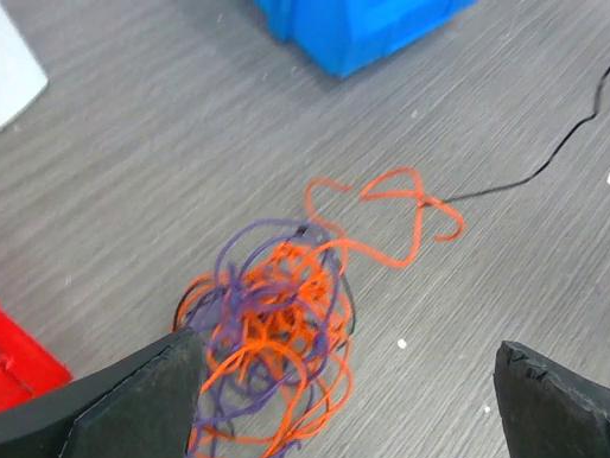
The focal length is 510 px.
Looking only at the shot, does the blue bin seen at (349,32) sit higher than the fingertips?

yes

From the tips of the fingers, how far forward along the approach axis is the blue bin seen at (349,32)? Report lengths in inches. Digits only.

9.1

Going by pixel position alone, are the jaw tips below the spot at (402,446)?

no

